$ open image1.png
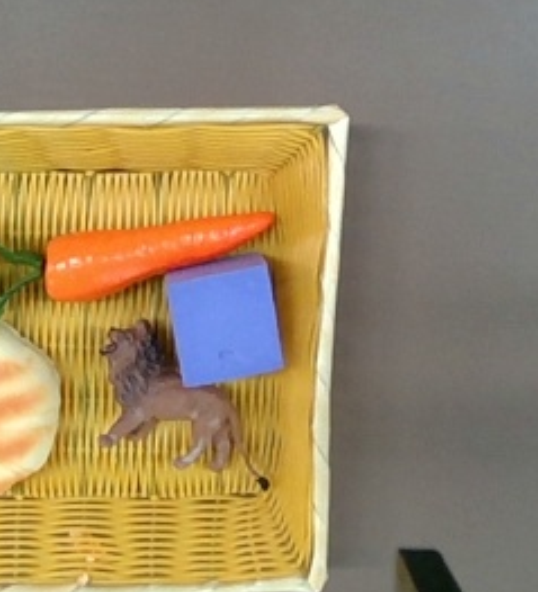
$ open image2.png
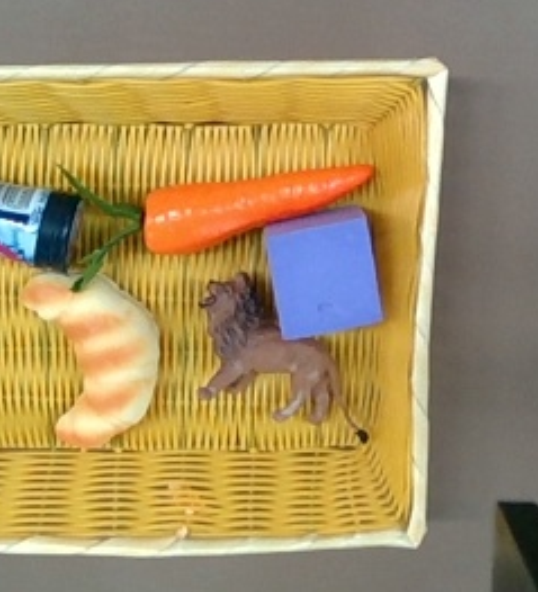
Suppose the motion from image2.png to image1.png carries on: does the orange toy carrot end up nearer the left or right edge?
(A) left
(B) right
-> (A) left
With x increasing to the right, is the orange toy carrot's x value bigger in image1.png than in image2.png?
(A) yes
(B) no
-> (B) no
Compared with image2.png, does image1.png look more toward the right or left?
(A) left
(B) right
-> (B) right
